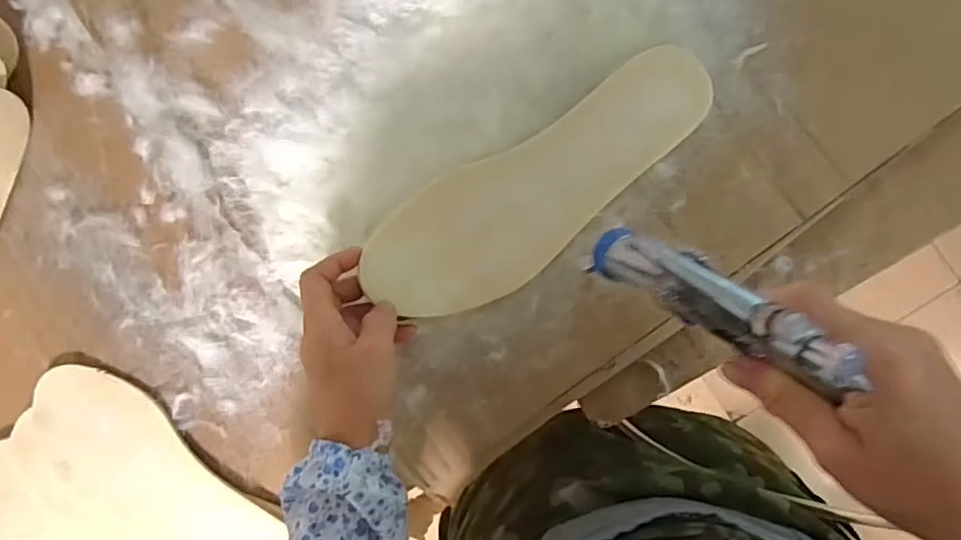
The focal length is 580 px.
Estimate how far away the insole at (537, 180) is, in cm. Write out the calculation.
Endpoints: (369, 299), (713, 85)
Physical span ≈ 27.8 cm
Span in pixels = √((713 - 369)² + (299 - 85)²) = 405 px
Depth = focal length · physical span / span in pixels = 580 · 27.8 / 405 = 39.8 cm
